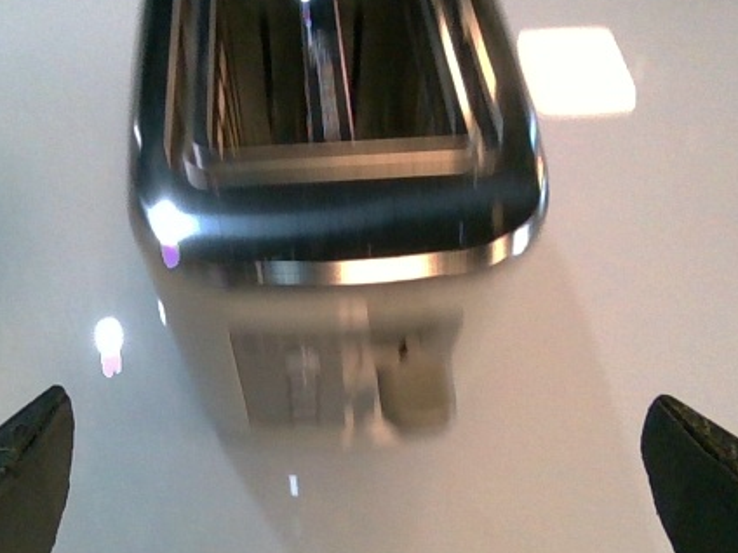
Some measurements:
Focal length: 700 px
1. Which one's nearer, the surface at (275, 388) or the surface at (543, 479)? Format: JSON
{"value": "surface at (275, 388)"}
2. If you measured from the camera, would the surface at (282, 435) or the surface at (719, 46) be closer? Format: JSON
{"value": "surface at (282, 435)"}
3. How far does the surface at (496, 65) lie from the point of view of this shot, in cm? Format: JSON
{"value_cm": 27.9}
